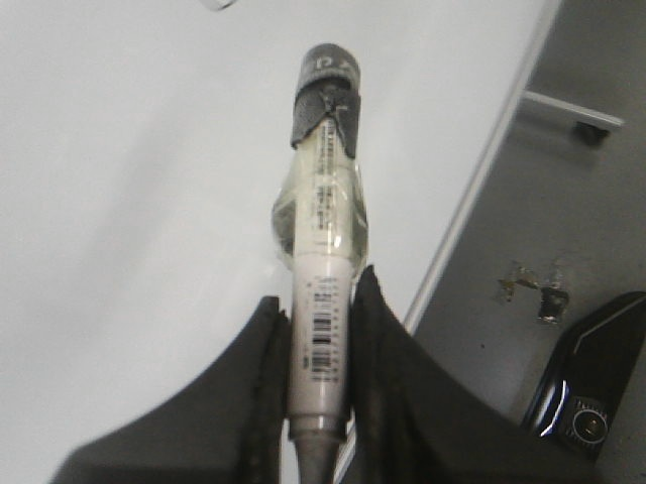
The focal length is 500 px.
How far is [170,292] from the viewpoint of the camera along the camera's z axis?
28.0 cm

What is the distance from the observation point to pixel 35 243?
9.35 inches

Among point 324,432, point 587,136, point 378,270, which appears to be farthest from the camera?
point 587,136

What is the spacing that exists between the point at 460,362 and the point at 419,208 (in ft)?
2.017

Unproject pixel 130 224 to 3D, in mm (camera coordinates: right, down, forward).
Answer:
(-101, 1, 262)

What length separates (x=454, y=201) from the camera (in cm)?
41.2

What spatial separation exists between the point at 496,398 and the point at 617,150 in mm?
541

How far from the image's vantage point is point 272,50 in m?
0.289

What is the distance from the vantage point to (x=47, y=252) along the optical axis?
241mm

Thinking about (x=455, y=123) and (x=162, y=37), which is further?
(x=455, y=123)

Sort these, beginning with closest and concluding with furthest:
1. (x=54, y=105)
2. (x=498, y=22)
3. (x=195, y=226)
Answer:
1. (x=54, y=105)
2. (x=195, y=226)
3. (x=498, y=22)

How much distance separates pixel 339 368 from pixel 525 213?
0.976m

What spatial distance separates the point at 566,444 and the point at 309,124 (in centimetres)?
79.5

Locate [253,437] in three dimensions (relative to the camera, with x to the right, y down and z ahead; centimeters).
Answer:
(-0.8, 2.6, 6.0)

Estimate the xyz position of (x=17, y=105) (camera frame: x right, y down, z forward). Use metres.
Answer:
(-0.138, -0.052, 0.226)

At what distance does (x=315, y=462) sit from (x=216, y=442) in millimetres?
45

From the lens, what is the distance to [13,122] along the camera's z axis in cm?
22.5

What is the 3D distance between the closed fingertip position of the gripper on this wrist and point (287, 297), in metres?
0.217

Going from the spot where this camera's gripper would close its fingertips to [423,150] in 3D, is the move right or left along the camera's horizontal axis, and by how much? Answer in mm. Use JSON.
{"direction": "right", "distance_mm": 76}

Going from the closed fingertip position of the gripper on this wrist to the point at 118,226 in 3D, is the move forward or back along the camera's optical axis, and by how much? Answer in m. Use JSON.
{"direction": "forward", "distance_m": 0.143}

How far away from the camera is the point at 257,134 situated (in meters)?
0.293

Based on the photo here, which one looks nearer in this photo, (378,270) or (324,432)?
(324,432)

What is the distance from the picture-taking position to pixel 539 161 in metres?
1.021

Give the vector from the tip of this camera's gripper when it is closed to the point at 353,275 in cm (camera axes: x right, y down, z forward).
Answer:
(0.8, -2.0, 0.2)

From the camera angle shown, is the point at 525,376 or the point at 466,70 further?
the point at 525,376

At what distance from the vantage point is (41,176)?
0.768 feet

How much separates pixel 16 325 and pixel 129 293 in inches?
2.05
